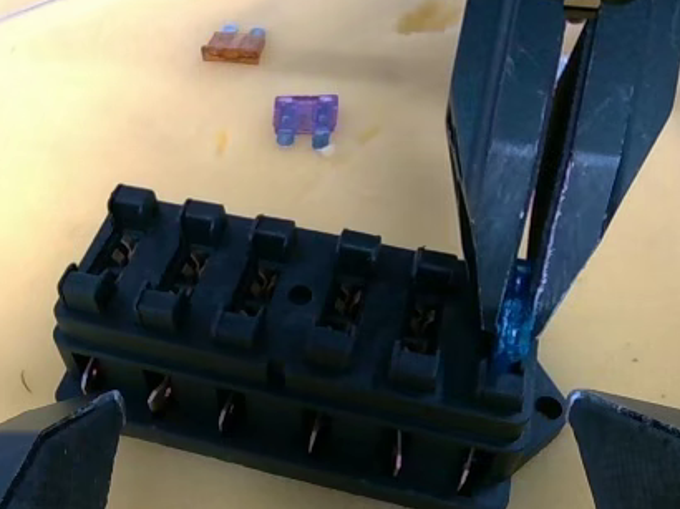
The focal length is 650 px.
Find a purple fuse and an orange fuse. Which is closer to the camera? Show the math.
Purple fuse: at (309, 120), depth ≈ 19.7 cm
Orange fuse: at (231, 43), depth ≈ 22.7 cm
Compare the depths: 19.7 < 22.7
Closer to the camera: purple fuse
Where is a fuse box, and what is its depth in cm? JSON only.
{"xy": [296, 353], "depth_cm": 12.3}
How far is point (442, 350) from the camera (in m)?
0.120
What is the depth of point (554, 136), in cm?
11.1
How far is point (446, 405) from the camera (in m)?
0.114
